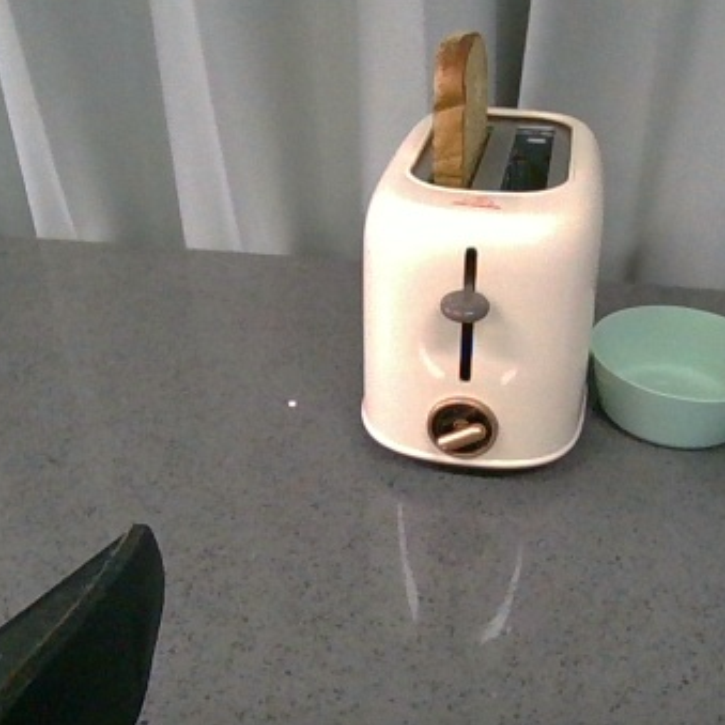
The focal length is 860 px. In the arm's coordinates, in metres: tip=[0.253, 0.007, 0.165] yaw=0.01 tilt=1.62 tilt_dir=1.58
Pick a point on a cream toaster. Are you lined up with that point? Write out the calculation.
Cream toaster: pixel (477, 274)
Going straight down, the gripper lands: below the image
Gap right in the image ≈ 0.025 m
Gap up in the image ≈ 0.324 m
Image right, in the arm's axes = (cos(yaw), sin(yaw)) = (cos(0.01), sin(0.01)) = (1.000, 0.010)
Image up, in the arm's axes = (-sin(yaw), cos(yaw)) = (-0.010, 1.000)
Move = gap right × image right + gap up × image up = 0.025 × (1.000, 0.010) + 0.324 × (-0.010, 1.000) = (0.022, 0.324) m
New position = tip + move = (0.253, 0.007) + (0.022, 0.324) = (0.275, 0.331) m
Length of the move = √(0.022² + 0.324²) = 0.325 m
Lined up (within 0.02 m)? 0.325 ≥ 0.02, so no
